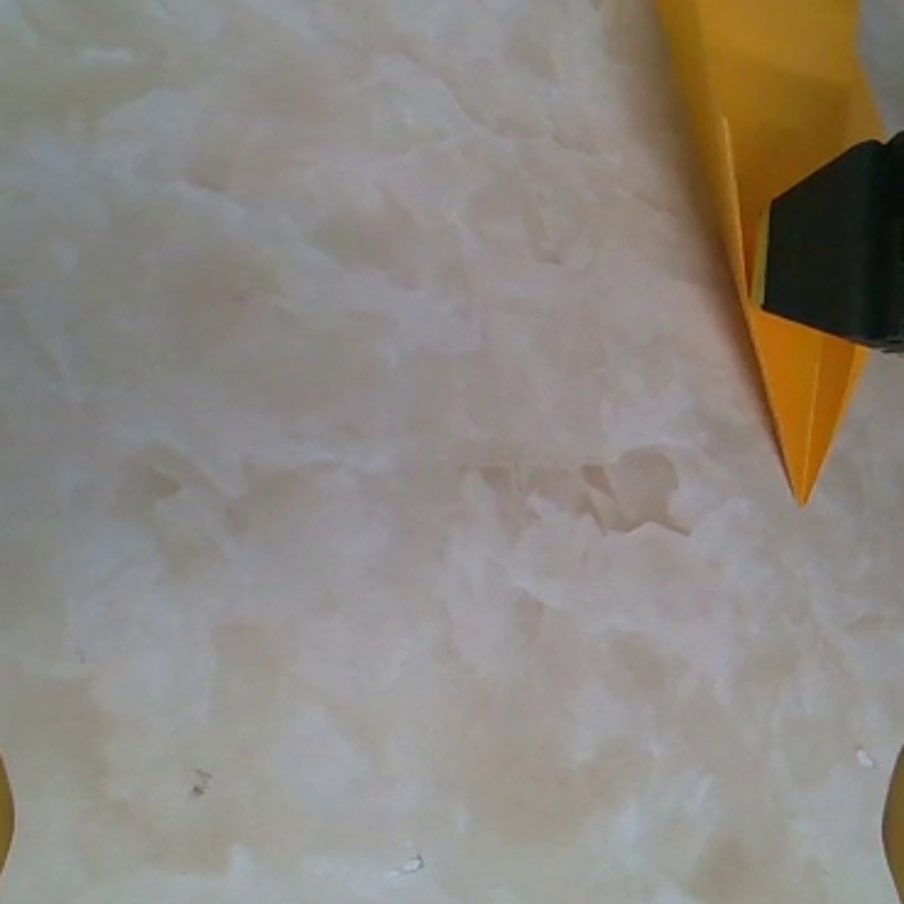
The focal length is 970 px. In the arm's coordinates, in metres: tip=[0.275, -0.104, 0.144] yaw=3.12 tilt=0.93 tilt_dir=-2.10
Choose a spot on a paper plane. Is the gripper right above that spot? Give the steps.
Paper plane: at (780, 77)
Going straight down, the gripper lands at: (92, 759)
Gap right in the picture: about 0.212 m
Gap up in the picture: about 0.241 m
Picture right, in the arm's axes = (cos(yaw), sin(yaw)) = (cos(3.12), sin(3.12)) = (-1.000, 0.022)
Picture up, in the arm's axes = (-sin(yaw), cos(yaw)) = (-0.022, -1.000)
Move = gap right * picture right + gap up * picture up = 0.212 * (-1.000, 0.022) + 0.241 * (-0.022, -1.000) = (-0.217, -0.236) m
Target = tip + move = (0.275, -0.104) + (-0.217, -0.236) = (0.058, -0.340) m
Length of the move = sqrt((-0.217)^2 + (-0.236)^2) = 0.321 m
Lined up (within 0.02 m)? 0.321 >= 0.02, so no
